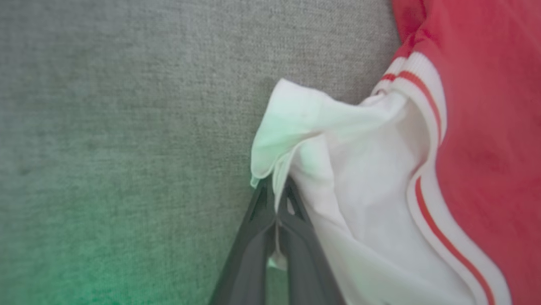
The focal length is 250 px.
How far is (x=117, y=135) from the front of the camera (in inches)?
3.13

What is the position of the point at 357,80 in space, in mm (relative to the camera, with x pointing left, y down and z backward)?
(-37, -31, -103)

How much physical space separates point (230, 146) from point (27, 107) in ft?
0.203

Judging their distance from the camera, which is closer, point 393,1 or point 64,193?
point 64,193

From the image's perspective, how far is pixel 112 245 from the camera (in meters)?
0.082

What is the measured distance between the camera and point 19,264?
76mm

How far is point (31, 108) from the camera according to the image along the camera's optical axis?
73mm

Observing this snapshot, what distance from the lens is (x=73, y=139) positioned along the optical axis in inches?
3.02

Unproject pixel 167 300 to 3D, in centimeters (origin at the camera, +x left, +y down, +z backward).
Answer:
(3.6, 5.2, -8.9)

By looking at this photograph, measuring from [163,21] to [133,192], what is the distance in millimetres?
57

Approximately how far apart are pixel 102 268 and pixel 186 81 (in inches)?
2.64

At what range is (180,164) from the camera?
8.5cm

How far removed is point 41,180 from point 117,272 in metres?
0.038

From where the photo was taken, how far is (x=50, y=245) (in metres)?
0.078

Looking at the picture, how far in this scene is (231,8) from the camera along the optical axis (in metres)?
0.085

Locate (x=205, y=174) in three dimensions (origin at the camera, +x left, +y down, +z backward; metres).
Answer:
(0.022, 0.007, -0.087)

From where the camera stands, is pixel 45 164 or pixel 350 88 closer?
pixel 45 164

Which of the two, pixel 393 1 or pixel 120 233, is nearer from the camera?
pixel 120 233

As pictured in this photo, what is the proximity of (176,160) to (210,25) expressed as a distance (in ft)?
0.155

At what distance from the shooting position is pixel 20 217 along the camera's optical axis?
7.5cm

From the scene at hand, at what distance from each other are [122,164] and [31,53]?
0.139ft
